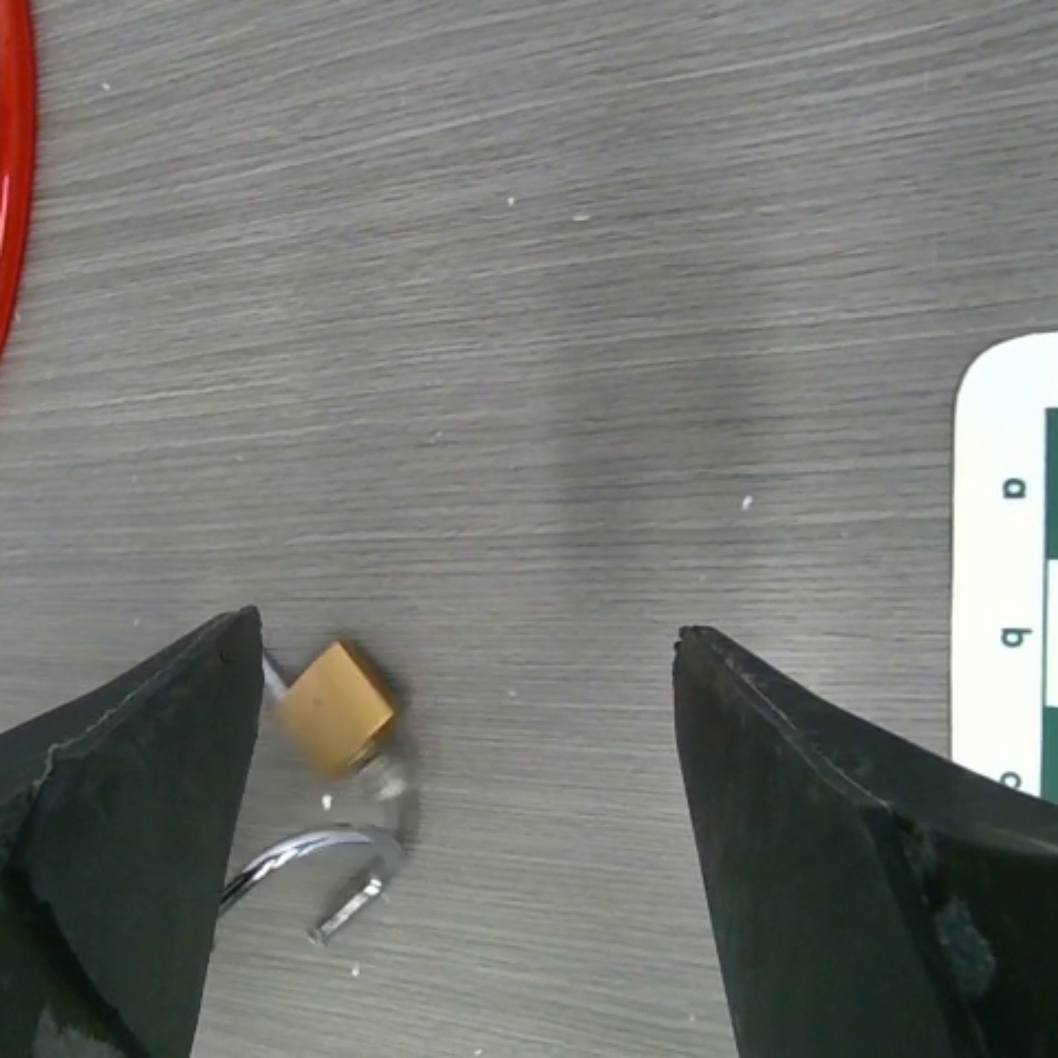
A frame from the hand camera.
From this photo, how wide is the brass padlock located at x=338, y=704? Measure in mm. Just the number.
36

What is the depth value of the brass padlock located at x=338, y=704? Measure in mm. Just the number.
307

